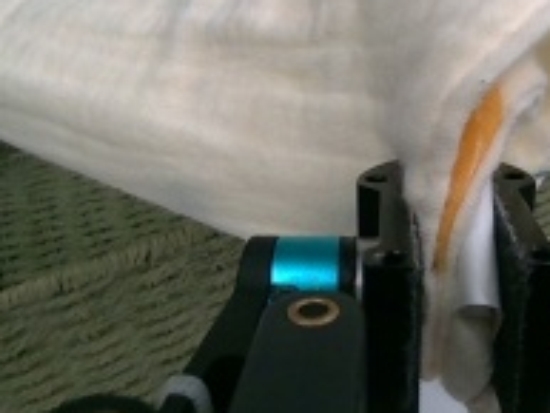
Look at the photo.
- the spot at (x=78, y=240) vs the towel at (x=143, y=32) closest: The towel at (x=143, y=32).
